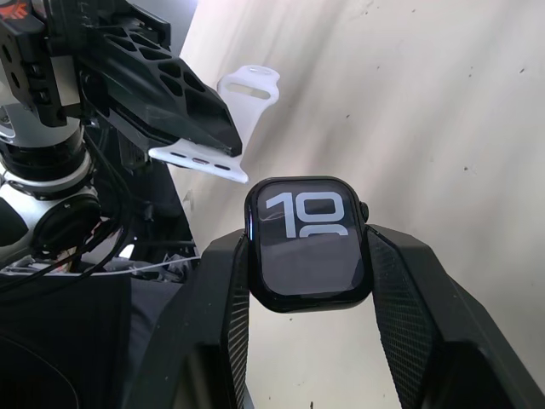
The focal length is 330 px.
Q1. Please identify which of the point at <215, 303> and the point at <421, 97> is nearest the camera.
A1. The point at <215, 303>, by the look of it.

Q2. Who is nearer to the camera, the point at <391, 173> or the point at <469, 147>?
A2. Closer: the point at <469, 147>

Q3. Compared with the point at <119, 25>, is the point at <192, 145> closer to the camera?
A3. yes

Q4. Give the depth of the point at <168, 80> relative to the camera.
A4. It's about 0.110 m away.

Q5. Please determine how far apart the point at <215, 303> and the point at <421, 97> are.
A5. Looks like 0.128 m.

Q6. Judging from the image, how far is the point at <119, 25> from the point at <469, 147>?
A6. It's about 0.141 m.

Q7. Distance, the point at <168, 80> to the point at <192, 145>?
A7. Estimated: 0.025 m.

